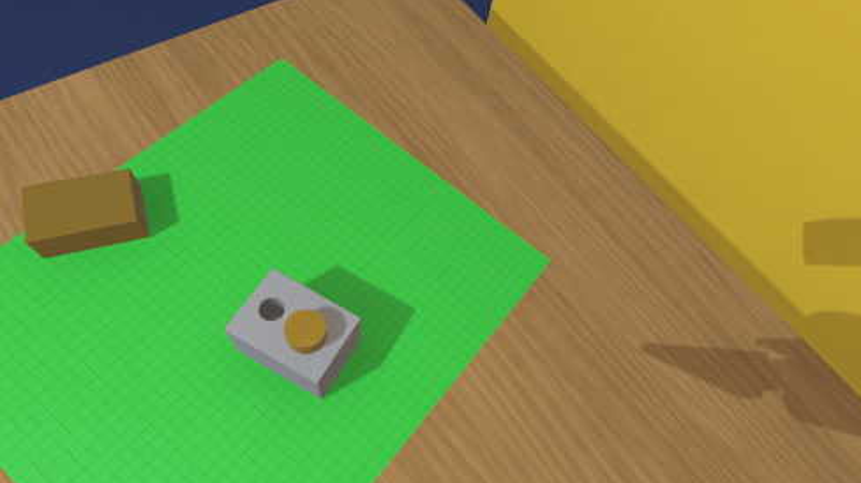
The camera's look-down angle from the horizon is 60°.
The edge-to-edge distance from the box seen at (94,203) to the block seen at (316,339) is 10.9 cm.
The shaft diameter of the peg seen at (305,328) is 2.5 cm.
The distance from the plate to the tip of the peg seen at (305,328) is 1.4 cm.
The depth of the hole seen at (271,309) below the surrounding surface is 3.2 cm.
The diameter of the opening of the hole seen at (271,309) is 1.6 cm.
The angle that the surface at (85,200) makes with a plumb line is 90°.
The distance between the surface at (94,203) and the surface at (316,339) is 20.0 cm.
